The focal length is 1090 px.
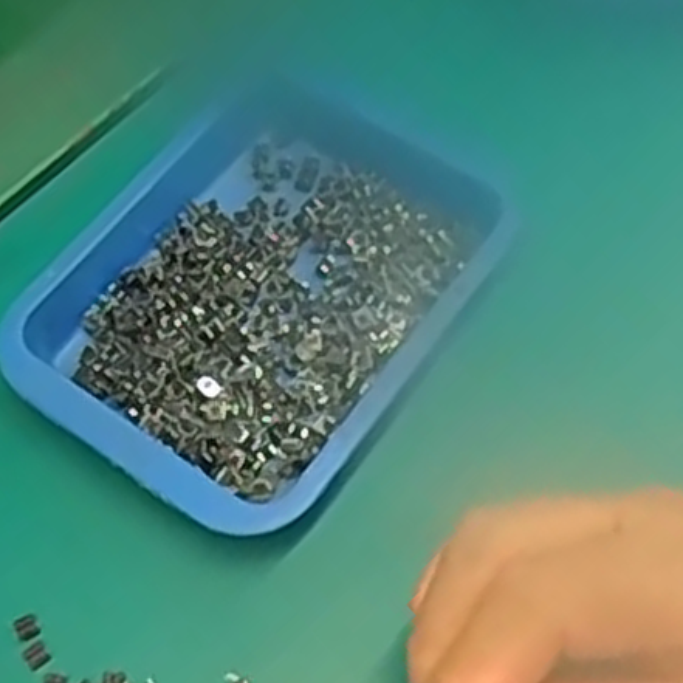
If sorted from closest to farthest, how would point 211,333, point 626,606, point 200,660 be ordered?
1. point 626,606
2. point 200,660
3. point 211,333

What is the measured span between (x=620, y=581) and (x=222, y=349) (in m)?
0.172

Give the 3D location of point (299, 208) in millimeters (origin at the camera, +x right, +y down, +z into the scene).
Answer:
(-15, -47, 386)

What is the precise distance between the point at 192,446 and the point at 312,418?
0.038 metres

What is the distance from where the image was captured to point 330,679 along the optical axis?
12.63 inches

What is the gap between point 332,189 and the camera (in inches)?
15.37

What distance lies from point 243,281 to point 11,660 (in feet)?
0.466

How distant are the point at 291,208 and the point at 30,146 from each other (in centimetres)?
10.2

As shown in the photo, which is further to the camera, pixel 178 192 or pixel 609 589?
pixel 178 192

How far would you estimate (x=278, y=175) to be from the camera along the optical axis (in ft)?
1.297

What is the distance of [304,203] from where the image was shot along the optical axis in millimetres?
387

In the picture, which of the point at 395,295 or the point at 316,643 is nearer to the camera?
the point at 316,643

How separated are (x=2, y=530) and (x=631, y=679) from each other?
0.671 feet

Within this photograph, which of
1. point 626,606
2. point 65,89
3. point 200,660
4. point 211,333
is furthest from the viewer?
point 65,89

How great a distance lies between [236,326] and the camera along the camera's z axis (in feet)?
1.179

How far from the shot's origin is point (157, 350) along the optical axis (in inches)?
13.99

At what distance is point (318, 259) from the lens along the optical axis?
0.375 metres

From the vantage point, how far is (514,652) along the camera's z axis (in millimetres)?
214

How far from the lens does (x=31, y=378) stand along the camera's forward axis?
0.334 meters

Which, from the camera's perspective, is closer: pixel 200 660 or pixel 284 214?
pixel 200 660

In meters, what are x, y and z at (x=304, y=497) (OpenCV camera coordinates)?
(-0.011, 0.045, 0.314)

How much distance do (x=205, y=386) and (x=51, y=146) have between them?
0.121 meters

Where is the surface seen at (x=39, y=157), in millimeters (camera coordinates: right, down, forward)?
(-112, -68, 400)
